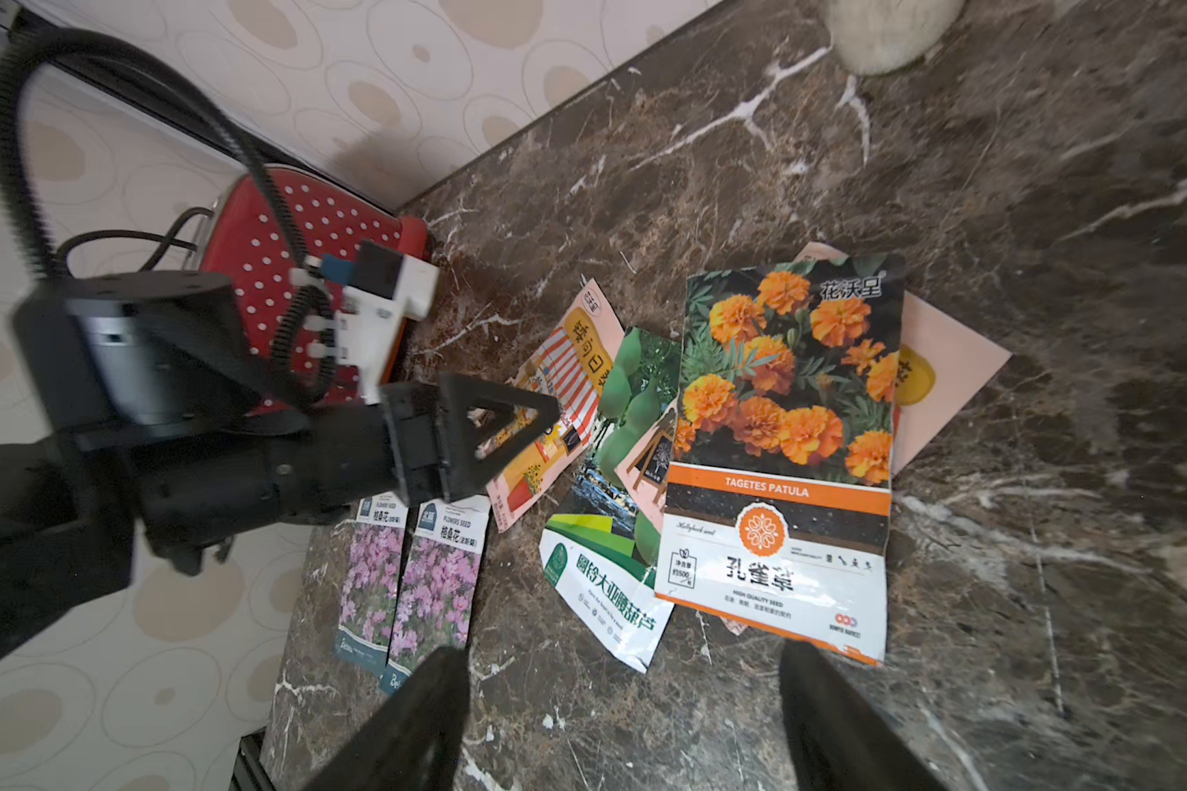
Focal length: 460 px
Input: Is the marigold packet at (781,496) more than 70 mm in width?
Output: Yes.
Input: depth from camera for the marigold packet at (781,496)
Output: 22.6 cm.
